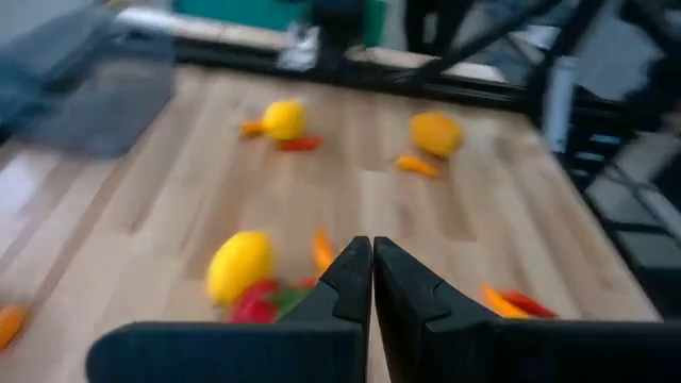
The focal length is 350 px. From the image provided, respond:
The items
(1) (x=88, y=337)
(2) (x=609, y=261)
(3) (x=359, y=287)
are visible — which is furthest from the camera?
(2) (x=609, y=261)

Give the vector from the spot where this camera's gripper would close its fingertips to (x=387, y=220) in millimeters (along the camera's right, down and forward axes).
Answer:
(41, 11, 283)

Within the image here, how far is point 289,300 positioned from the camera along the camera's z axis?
0.805 ft

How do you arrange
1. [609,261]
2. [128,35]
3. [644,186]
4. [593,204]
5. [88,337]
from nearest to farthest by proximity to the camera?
1. [88,337]
2. [609,261]
3. [593,204]
4. [128,35]
5. [644,186]

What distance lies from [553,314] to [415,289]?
1.136 feet

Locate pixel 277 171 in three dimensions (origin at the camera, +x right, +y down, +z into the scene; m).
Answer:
(-0.080, -0.027, 0.420)

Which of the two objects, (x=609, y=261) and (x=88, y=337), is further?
(x=609, y=261)

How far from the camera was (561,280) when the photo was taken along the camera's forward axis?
1.218 feet

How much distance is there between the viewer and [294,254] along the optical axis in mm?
343

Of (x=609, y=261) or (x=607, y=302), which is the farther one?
(x=609, y=261)

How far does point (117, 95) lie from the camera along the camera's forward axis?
46.9 cm

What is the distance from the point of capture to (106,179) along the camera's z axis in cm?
37.0

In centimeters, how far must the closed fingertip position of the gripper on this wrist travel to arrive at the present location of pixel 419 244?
27.9

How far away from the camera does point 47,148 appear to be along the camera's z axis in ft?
1.261

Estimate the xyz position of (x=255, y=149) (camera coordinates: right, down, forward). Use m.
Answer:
(-0.111, -0.057, 0.441)

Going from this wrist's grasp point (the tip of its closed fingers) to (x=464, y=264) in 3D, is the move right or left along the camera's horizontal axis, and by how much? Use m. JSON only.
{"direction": "right", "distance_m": 0.120}

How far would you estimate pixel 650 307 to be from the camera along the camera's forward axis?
364 millimetres

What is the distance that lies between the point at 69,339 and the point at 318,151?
31.3 centimetres

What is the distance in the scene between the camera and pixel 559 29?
52.1 cm

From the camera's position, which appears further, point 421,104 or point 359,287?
point 421,104

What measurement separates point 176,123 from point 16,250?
21.8 centimetres

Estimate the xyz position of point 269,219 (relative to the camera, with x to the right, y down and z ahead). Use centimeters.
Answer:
(-7.8, 2.7, 36.8)

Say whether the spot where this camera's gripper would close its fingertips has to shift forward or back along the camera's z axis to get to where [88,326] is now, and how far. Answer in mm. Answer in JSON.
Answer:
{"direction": "forward", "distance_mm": 158}

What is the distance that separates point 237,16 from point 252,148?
3.730 ft

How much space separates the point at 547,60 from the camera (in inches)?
21.74

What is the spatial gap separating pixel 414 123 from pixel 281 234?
252 mm

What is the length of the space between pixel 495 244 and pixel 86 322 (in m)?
0.399
